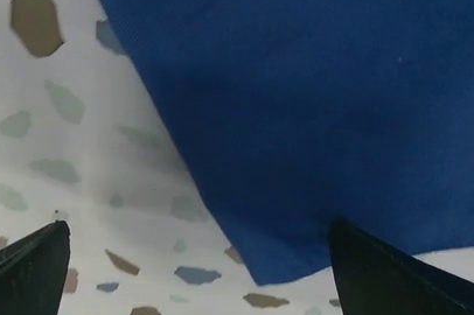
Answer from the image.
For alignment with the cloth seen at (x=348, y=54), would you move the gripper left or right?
I'm going with right.
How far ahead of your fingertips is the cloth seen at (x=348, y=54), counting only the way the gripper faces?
Approx. 0.013 m.
